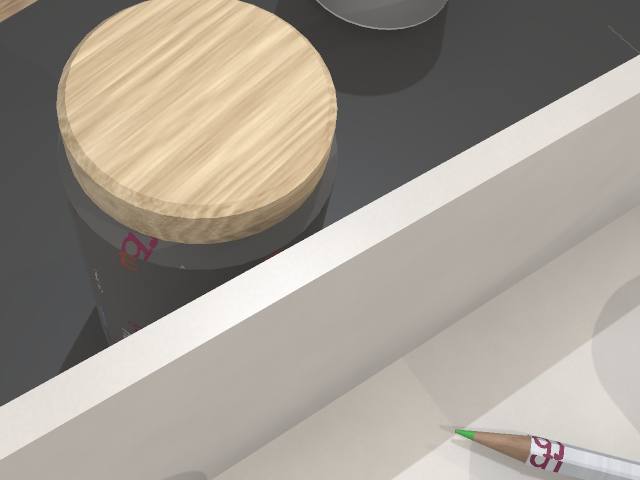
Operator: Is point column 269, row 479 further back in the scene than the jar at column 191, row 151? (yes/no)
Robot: Yes.
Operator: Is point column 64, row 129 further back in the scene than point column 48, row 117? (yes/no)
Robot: No.
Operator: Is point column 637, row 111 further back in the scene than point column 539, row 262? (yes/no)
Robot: No.
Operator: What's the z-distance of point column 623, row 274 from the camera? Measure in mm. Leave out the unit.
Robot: 305
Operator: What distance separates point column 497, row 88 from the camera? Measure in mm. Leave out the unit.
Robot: 344
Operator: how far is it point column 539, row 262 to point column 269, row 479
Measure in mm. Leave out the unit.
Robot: 118
